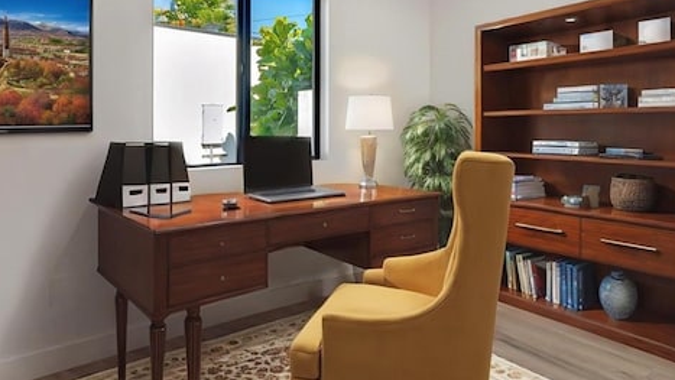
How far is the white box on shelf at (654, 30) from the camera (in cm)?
255.1
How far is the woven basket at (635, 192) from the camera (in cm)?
267.7
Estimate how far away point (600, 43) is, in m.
2.809
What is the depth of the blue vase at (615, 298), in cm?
267.8
